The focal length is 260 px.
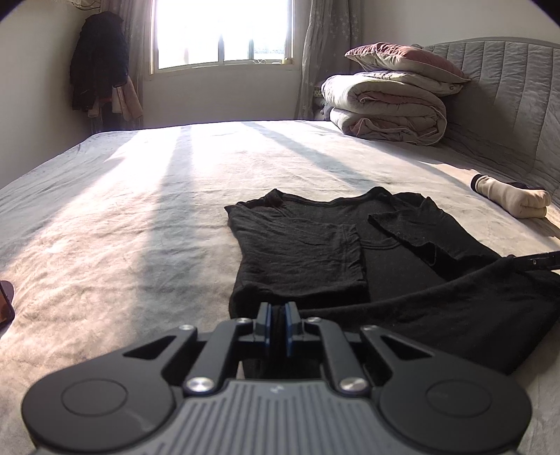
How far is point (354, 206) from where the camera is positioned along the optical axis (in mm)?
384

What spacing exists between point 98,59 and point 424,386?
2.660 meters

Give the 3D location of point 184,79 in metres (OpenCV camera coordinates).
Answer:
(-0.869, -1.583, 2.014)

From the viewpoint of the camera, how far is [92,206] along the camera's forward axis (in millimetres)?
381

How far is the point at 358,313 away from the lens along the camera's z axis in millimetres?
183

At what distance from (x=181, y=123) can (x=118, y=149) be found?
1594 millimetres

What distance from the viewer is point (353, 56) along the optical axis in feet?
3.908

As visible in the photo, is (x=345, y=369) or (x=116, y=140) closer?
(x=345, y=369)

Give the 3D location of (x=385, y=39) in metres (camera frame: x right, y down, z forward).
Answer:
(0.904, -1.710, 1.505)

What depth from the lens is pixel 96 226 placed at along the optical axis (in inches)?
12.47

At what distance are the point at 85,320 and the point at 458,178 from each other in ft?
2.649

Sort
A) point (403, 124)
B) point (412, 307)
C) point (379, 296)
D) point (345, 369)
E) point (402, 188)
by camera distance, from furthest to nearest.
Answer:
point (403, 124) > point (402, 188) > point (379, 296) > point (412, 307) > point (345, 369)

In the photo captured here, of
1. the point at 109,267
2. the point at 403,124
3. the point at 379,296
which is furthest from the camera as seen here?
the point at 403,124

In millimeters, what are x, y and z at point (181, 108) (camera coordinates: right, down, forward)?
(-902, -1322, 2142)

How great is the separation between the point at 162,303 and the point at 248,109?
2.458 metres

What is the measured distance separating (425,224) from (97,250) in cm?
43.8

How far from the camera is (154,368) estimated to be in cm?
6.3

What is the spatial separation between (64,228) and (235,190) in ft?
0.964

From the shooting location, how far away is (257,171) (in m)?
0.521

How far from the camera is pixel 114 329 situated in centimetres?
17.2

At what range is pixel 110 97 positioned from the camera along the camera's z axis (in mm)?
1697

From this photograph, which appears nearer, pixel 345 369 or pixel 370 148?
pixel 345 369

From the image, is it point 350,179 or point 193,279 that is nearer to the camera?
point 193,279
